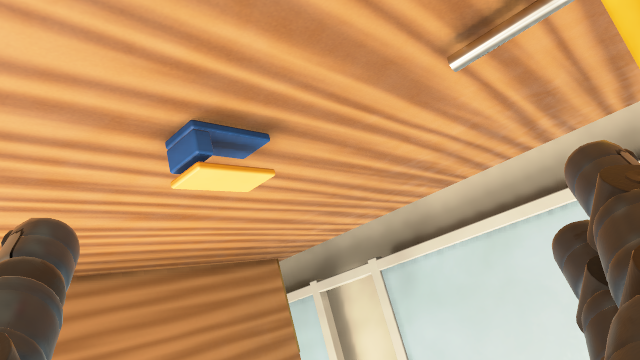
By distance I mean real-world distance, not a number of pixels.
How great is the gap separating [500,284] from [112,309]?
103.7cm

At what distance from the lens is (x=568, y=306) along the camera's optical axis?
1.22 m

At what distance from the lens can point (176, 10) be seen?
29.6cm

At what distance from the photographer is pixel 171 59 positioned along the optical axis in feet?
1.12

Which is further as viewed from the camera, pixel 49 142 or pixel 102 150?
pixel 102 150

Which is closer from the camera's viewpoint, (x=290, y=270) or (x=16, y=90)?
(x=16, y=90)

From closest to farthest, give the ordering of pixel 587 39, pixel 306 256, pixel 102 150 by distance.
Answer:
pixel 102 150 → pixel 587 39 → pixel 306 256

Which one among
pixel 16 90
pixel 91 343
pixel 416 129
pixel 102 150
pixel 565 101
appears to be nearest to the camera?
pixel 16 90

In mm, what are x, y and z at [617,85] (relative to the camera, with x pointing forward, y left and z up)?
(661, -430, 137)

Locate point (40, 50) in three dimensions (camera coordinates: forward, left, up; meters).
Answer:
(0.298, 0.182, 0.084)

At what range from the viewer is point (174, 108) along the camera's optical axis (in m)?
0.41

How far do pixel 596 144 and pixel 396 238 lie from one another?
1.60m

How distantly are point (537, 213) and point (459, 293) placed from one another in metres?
0.34

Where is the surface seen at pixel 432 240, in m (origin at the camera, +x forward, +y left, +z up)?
(1.479, -0.364, -0.196)

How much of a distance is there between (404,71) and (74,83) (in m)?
0.29

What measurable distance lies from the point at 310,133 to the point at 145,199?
0.769 feet

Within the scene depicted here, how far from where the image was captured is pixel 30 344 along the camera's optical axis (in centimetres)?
8.5

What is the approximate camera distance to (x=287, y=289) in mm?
2040

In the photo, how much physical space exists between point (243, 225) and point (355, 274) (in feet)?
3.01

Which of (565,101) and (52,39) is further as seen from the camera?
(565,101)

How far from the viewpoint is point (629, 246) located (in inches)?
3.04

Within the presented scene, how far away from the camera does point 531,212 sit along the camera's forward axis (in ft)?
4.22

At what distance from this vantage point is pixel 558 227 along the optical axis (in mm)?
1247
